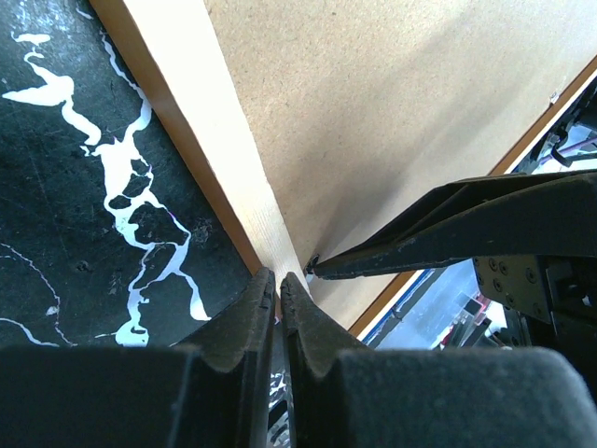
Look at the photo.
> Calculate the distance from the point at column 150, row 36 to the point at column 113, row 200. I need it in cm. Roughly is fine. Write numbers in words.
five centimetres
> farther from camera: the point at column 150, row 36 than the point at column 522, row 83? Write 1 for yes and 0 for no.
0
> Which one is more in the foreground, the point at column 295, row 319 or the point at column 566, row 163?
the point at column 295, row 319
